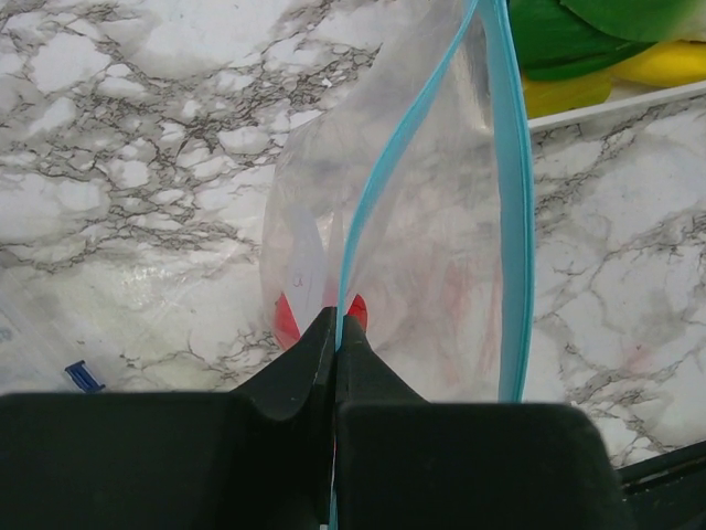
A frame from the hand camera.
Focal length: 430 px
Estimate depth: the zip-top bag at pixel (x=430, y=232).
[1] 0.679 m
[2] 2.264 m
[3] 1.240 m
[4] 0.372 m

[4]

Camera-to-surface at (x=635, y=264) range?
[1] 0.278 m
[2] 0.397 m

[2]

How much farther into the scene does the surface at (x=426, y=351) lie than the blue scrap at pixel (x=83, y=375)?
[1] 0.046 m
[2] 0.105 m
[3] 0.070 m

[3]

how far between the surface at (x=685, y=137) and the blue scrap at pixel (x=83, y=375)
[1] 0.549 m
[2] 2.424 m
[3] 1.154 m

[1]

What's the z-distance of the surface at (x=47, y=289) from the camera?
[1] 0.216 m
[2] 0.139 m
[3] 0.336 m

[3]

